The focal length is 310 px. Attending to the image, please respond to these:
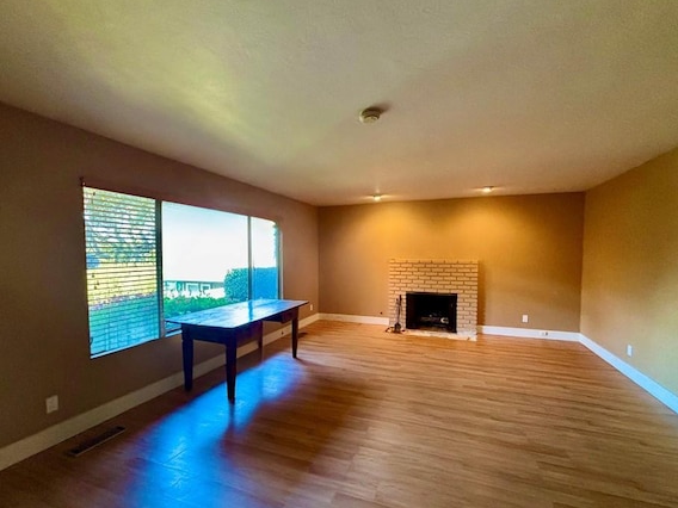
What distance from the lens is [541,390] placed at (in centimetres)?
326

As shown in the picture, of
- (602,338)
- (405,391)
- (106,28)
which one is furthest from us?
(602,338)

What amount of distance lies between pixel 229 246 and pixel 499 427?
371 cm

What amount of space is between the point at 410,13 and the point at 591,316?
5299 millimetres

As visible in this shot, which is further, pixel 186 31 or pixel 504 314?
pixel 504 314

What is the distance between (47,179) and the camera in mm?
2286

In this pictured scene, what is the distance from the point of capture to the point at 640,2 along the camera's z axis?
4.16ft

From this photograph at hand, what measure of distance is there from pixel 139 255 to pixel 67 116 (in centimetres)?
124

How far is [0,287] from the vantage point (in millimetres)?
2027

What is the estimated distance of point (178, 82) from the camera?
5.94ft

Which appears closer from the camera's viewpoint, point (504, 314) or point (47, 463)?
point (47, 463)

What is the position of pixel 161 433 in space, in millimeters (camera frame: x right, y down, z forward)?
(-1425, 1447, 2414)

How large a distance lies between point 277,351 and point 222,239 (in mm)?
1830

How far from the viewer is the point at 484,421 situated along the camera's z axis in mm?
2653

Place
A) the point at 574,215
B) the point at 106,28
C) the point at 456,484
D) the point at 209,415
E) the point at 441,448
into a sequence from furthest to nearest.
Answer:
the point at 574,215 → the point at 209,415 → the point at 441,448 → the point at 456,484 → the point at 106,28

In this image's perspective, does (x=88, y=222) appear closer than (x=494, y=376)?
Yes

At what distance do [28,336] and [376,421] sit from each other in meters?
2.73

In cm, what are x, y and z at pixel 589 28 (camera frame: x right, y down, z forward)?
(109, -99, 140)

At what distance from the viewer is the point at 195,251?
3.69 metres

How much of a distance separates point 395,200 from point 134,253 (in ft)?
14.9

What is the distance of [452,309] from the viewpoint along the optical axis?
18.7 feet

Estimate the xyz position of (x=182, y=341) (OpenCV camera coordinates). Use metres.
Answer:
(-1.74, 0.98, 3.35)

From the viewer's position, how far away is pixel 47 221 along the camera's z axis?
2.28 m
